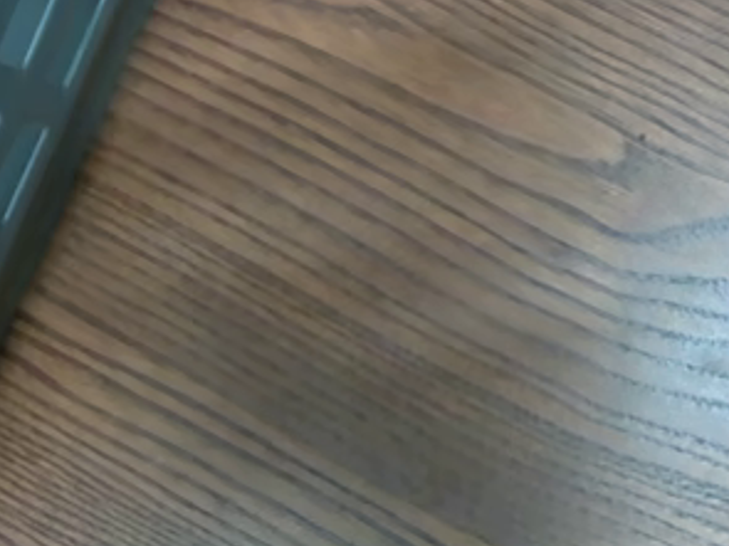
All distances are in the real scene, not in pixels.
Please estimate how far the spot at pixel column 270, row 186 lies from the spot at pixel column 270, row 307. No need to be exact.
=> 0.04 m
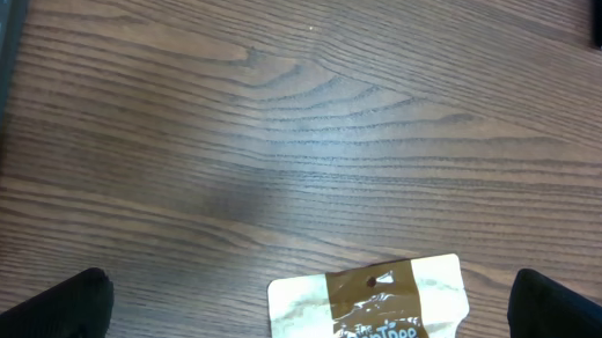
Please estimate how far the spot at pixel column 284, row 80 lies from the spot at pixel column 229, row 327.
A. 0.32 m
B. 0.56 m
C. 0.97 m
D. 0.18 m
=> D
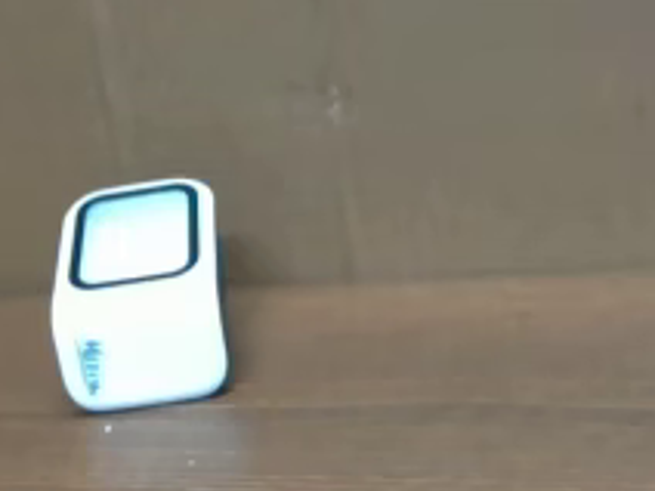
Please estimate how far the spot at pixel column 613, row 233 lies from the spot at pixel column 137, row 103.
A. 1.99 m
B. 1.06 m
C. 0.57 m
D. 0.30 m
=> D
